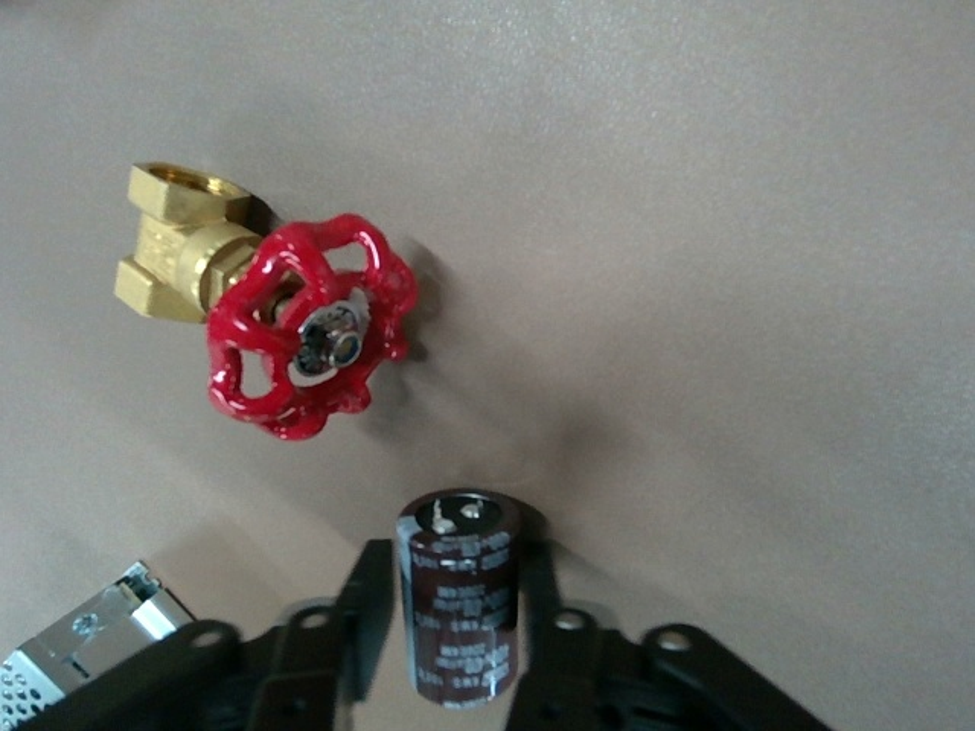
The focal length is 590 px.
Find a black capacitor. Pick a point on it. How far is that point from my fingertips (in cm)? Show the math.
Where the fingertips would meet: pixel (455, 595), depth ~ 16.4 cm
Black capacitor: pixel (462, 609), depth ~ 13.2 cm
Ahead = object depth - fingertip depth = 13.2 - 16.4 = -3.2 cm
Right of the fingertips ~ 0.4 cm
Down from the fingertips ~ -0.9 cm
Distance = sqrt(ahead**2 + right**2 + down**2) = sqrt((-3.2)**2 + 0.4**2 + (-0.9)**2) = 3.3 cm
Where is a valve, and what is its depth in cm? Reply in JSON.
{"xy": [305, 328], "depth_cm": 11.8}
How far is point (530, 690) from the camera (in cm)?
8.9
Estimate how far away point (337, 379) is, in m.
0.13
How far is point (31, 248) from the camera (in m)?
0.18
